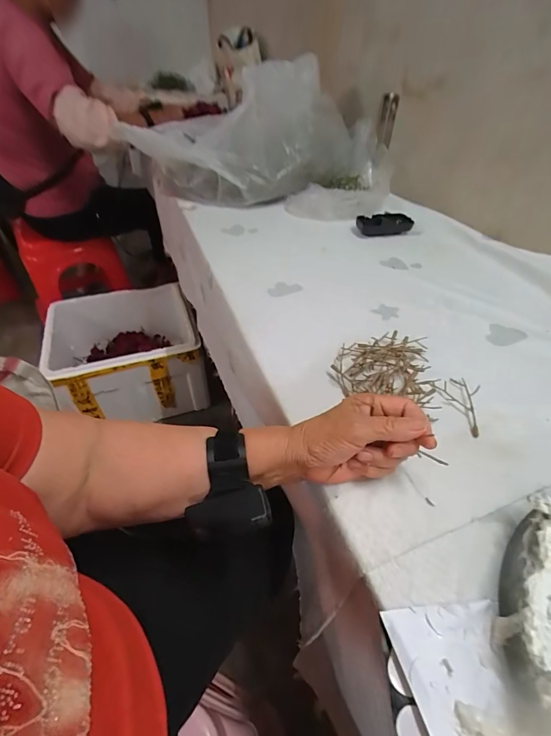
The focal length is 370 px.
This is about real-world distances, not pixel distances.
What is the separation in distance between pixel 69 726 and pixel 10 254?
2.09 m

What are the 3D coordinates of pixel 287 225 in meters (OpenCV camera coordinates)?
(0.025, -0.289, 0.755)

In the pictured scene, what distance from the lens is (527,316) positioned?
53.1 cm

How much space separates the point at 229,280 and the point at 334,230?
0.912 feet

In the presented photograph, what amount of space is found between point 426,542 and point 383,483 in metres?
0.06

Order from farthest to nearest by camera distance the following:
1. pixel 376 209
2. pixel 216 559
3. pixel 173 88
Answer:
pixel 173 88 → pixel 376 209 → pixel 216 559

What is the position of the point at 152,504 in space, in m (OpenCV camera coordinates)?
(-0.105, 0.116, 0.315)

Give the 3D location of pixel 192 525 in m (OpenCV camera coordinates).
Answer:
(-0.137, 0.258, 0.609)

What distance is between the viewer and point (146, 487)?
311mm

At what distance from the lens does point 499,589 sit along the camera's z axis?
291mm

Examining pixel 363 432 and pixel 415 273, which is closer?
pixel 363 432

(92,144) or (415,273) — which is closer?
(415,273)

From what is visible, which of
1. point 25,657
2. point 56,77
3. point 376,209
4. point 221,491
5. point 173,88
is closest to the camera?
point 25,657

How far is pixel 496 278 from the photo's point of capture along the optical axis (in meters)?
0.60

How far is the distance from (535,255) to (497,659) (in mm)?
610

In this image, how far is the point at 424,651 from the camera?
257 millimetres

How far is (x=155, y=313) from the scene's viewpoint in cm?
135.6

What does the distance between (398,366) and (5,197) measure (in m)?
1.37

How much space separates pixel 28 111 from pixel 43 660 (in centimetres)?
112.4

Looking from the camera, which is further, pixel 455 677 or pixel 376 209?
pixel 376 209

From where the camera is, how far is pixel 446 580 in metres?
0.29

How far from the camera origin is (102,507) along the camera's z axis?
313mm

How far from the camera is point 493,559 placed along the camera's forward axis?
0.30m
